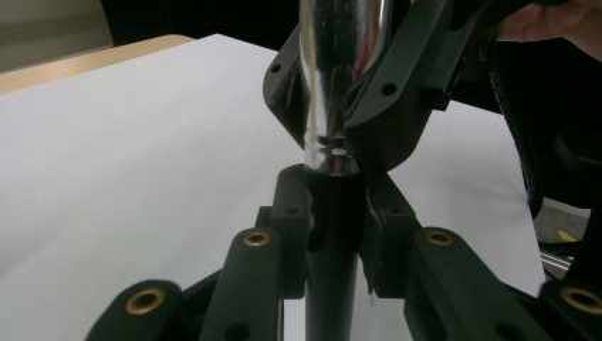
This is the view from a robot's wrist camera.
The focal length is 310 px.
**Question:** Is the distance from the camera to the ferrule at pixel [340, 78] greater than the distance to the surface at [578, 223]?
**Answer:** No

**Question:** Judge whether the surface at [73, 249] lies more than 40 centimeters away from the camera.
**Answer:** No

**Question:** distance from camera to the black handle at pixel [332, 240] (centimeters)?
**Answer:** Around 8.5 centimeters

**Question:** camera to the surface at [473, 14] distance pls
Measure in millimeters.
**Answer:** Around 76 millimeters

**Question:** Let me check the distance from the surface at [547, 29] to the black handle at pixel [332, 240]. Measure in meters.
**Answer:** Around 0.155 meters

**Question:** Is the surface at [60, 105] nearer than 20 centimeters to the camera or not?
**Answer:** No

